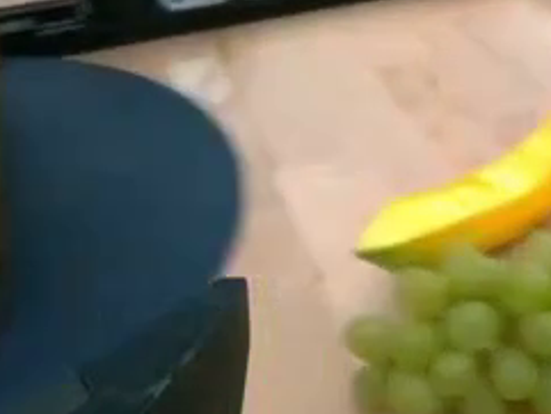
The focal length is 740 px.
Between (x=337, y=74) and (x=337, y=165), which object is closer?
(x=337, y=165)

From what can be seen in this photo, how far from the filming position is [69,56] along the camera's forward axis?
56.2 cm

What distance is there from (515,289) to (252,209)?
168 mm

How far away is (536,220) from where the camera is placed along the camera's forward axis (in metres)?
0.346

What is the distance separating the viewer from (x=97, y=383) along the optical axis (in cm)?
7.4

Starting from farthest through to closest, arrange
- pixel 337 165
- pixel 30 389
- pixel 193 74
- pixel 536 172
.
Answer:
pixel 193 74, pixel 337 165, pixel 536 172, pixel 30 389

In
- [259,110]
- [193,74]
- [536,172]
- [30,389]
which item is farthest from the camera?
[193,74]

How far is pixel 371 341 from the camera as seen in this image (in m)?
0.272

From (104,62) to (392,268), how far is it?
32.3 cm

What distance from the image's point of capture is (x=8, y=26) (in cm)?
56.0

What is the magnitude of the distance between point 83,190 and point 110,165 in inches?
1.00

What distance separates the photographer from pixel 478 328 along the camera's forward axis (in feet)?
0.828

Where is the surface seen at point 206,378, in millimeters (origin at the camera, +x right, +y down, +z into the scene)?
(-7, 19, 86)

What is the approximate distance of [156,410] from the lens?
72 millimetres

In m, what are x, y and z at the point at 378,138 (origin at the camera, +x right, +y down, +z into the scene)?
(0.062, -0.041, 0.433)

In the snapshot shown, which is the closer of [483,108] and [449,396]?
[449,396]

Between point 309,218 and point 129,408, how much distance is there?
1.036ft

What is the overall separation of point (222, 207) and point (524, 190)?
0.508 ft

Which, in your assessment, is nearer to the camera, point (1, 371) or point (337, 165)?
point (1, 371)

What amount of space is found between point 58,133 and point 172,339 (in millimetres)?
404

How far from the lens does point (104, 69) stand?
1.744 feet

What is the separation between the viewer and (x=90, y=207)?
1.325 ft

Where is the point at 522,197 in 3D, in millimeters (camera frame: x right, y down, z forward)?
(115, -4, 333)
